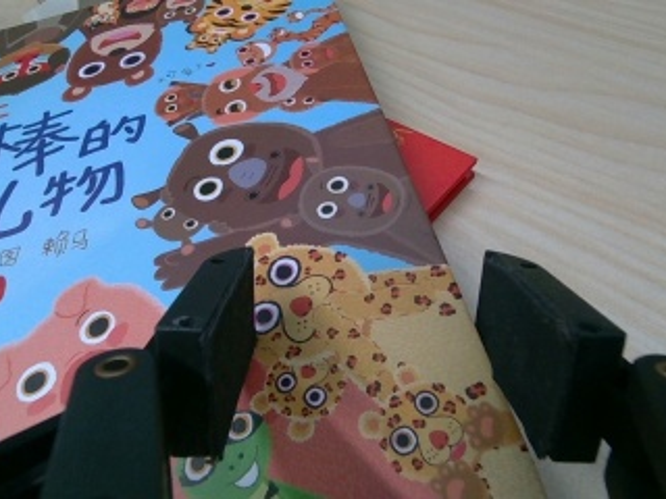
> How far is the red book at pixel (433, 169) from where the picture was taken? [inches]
Depth: 6.1 in.
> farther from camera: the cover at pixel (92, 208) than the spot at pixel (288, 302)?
Yes.
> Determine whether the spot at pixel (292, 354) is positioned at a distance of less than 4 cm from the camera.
No.
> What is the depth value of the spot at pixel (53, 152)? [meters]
The spot at pixel (53, 152) sits about 0.167 m away.
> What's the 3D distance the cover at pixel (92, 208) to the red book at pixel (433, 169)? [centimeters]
They're about 11.3 cm apart.
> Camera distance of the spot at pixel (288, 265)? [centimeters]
About 11.6 cm from the camera.
